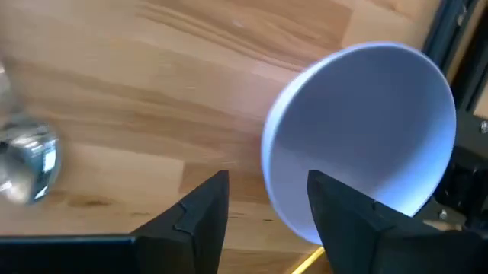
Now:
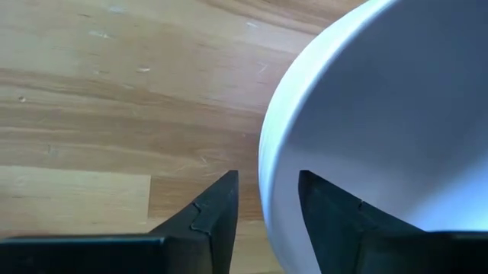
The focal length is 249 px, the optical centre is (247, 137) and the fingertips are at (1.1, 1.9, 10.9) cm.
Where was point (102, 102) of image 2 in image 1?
[160, 107]
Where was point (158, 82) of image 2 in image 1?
[197, 96]
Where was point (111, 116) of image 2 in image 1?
[164, 116]
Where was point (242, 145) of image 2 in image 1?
[248, 143]
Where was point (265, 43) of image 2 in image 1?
[267, 76]
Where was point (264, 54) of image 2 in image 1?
[265, 82]
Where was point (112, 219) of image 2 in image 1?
[153, 192]
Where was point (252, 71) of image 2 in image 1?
[256, 92]
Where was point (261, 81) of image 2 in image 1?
[262, 99]
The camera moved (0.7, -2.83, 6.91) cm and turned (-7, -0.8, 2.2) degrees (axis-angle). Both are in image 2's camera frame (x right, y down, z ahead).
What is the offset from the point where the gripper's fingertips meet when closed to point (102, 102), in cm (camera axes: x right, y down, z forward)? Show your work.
Match in image 1: (160, 107)
Lens distortion: small
Without the rotation = (160, 107) rotated by (7, 0.8, -2.2) degrees = (160, 79)
Shift in x = 160 - 102 = 58 px
Pixels from centre = 160 - 247 = -87 px
Depth = (focal length * move right - pixels from centre * move ahead) / shift = (249 * 0.7 - (-87) * 6.91) / 58 = (174.3 - (-601.17)) / 58 = 775.47 / 58 = 13.4 cm
Right of the camera = (x - centre x) * depth / focal length = (102 - 247) * 13.4 / 249 = -7.8 cm
Down from the camera = (y - centre y) * depth / focal length = (102 - 137) * 13.4 / 249 = -1.9 cm
From the fingertips = (right, down, depth) - fingertips = (-7.8, -1.9, 13.4) - (1.1, 1.9, 10.9) = (-8.9, -3.8, 2.5) cm
Would closing now pinch that exact spot? no
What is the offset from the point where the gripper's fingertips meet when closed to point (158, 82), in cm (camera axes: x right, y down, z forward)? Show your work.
Match in image 1: (197, 96)
Lens distortion: small
Without the rotation = (197, 96) rotated by (7, 0.8, -2.2) degrees = (197, 66)
Shift in x = 197 - 158 = 39 px
Pixels from centre = 197 - 247 = -50 px
Depth = (focal length * move right - pixels from centre * move ahead) / shift = (249 * 0.7 - (-50) * 6.91) / 39 = (174.3 - (-345.5)) / 39 = 519.8 / 39 = 13.3 cm
Right of the camera = (x - centre x) * depth / focal length = (158 - 247) * 13.3 / 249 = -4.8 cm
Down from the camera = (y - centre y) * depth / focal length = (82 - 137) * 13.3 / 249 = -2.9 cm
From the fingertips = (right, down, depth) - fingertips = (-4.8, -2.9, 13.3) - (1.1, 1.9, 10.9) = (-5.9, -4.8, 2.4) cm
Would closing now pinch that exact spot? no
